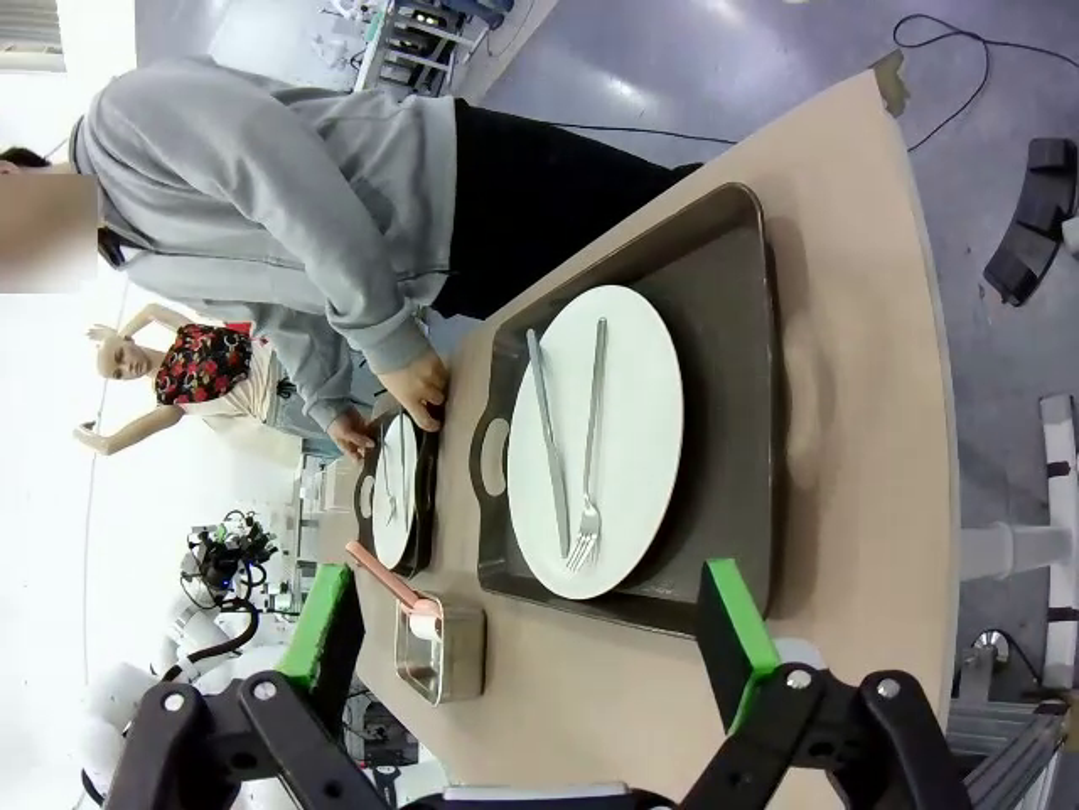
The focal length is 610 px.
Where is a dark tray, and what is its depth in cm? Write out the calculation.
Position in the image: (702, 265)
Edges: (615, 620), (640, 236)
Size in pixels = √((640 − 615)² + (620 − 236)²) = 385 px
True size ≈ 29.7 cm
Distance from the camera = focal length × true size / size in pixels = 610 × 29.7 / 385 = 47.1 cm
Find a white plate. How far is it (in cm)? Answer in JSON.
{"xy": [638, 439], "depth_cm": 44.9}
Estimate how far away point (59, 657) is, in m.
2.914
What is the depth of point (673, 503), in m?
0.427
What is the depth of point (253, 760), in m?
0.088
